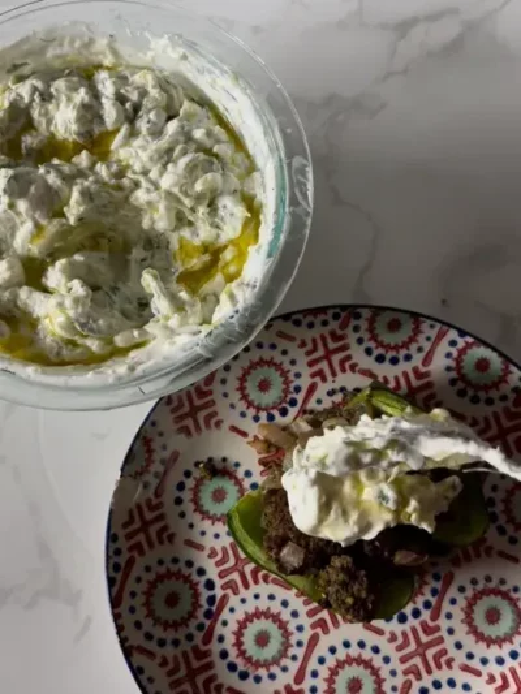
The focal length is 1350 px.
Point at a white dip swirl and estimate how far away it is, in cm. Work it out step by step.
Position in the image: (379, 475)
Endpoints: (288, 499), (496, 449)
Size in pixels = √((496 - 288)² + (499 - 449)²) = 214 px
True size ≈ 9.3 cm
Distance = focal length × true size / size in pixels = 1350 × 9.3 / 214 = 58.7 cm
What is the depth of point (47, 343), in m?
0.584
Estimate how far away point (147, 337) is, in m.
0.583
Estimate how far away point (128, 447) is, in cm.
64.8
